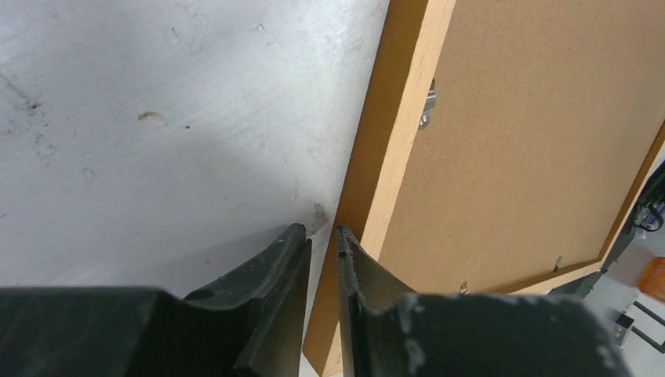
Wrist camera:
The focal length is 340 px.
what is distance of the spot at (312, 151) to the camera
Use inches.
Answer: 5.5 inches
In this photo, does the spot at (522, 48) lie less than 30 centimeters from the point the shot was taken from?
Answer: yes
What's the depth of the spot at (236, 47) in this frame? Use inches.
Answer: 4.2 inches
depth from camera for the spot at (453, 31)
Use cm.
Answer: 15.3 centimeters
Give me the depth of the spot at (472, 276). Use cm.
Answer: 25.9 centimeters
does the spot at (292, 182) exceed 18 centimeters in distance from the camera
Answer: no
